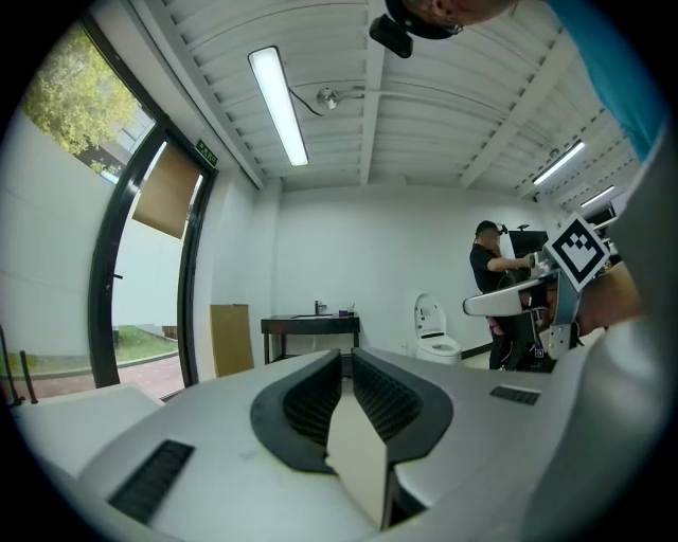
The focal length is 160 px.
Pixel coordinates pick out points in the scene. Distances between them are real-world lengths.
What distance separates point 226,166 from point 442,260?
3123 mm

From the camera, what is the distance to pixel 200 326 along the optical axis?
3.907 feet

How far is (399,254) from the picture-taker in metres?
2.060

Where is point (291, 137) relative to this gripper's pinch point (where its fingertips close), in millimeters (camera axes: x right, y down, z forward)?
(-469, -1251, 1098)

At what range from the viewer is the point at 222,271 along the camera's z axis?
4.766 ft

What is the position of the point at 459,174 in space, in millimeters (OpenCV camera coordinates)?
(2036, -1600, 2176)

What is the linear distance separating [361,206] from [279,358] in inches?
90.40

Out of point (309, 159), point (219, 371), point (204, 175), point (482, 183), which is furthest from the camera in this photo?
point (482, 183)

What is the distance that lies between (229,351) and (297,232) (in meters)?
1.697

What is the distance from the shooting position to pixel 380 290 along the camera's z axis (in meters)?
1.984

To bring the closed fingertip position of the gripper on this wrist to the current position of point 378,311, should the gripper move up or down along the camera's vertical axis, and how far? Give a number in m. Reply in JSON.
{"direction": "down", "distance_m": 0.520}

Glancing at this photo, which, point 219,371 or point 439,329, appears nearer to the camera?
point 219,371

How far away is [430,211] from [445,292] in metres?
1.225

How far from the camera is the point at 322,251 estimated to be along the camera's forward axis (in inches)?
83.36

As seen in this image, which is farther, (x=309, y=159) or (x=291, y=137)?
(x=309, y=159)

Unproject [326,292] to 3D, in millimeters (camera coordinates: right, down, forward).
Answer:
(-189, 339, 2013)

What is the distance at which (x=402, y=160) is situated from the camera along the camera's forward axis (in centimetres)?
202.6

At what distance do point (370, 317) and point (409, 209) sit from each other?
1.641 m

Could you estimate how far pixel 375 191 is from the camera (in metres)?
2.281

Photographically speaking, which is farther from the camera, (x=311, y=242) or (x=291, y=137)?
(x=311, y=242)

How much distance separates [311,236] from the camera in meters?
2.169

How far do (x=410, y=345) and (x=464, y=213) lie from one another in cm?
221.7

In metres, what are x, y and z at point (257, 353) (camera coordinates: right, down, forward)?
(-1.031, 1.075, 1.699)

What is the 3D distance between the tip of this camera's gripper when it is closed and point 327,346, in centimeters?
197.7

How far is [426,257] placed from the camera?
6.682 feet

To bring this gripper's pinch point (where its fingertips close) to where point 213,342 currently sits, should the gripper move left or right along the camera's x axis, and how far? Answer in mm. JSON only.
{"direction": "left", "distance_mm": 1186}

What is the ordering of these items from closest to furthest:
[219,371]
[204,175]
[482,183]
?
[219,371] < [204,175] < [482,183]
